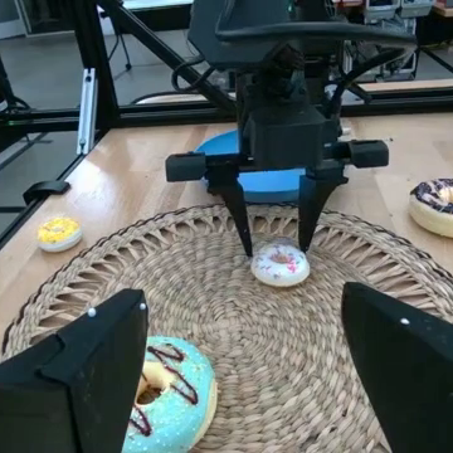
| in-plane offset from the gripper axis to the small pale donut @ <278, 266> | right by 1.8 in, down by 3.5 in |
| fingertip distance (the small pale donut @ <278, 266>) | 9.3 in |
